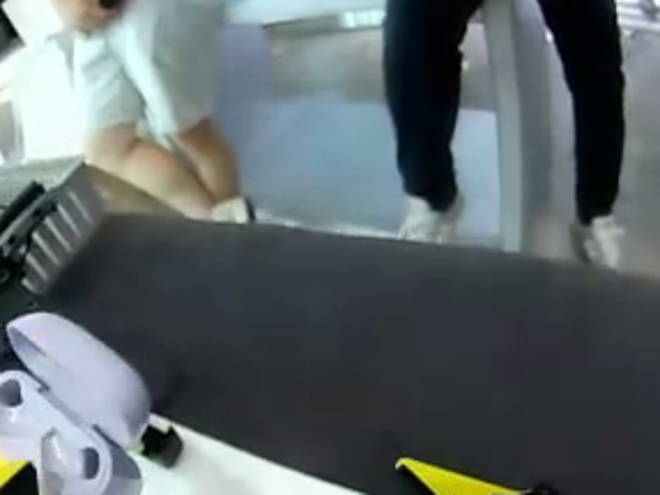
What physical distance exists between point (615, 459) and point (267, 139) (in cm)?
186.6

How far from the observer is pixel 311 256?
0.367 metres

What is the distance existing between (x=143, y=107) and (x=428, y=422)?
1140mm

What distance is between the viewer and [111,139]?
1.160 m

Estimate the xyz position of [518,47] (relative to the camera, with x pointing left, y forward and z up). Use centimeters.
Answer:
(-38.2, 85.1, 39.3)

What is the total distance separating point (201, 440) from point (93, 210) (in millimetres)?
315

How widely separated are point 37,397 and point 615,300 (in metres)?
0.309

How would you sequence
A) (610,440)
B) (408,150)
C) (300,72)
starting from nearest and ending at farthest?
(610,440) < (408,150) < (300,72)

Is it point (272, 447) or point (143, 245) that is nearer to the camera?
point (272, 447)

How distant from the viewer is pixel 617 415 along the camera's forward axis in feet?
0.728

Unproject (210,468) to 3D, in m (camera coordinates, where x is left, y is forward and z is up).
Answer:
(0.067, 0.256, -0.128)

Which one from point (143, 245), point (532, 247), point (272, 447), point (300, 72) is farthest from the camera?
point (300, 72)

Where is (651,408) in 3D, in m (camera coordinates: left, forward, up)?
(-0.185, 0.218, -0.080)

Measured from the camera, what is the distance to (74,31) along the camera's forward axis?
907 millimetres

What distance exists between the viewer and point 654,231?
1.149 m

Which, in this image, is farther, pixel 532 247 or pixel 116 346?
pixel 532 247

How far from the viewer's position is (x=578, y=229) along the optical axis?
48.10 inches

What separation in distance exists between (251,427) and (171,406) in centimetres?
6.3

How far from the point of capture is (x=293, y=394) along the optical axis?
286 mm

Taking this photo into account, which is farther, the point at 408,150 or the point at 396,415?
the point at 408,150

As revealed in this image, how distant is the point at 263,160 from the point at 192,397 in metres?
1.606

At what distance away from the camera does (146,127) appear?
1.199 m

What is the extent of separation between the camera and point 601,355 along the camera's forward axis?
25.0 centimetres
